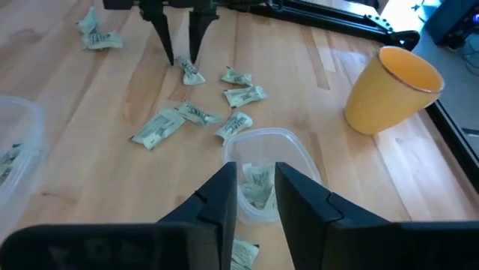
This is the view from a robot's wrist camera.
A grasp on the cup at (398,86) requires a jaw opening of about 7.9 centimeters.
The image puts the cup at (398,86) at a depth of 27.8 centimeters.
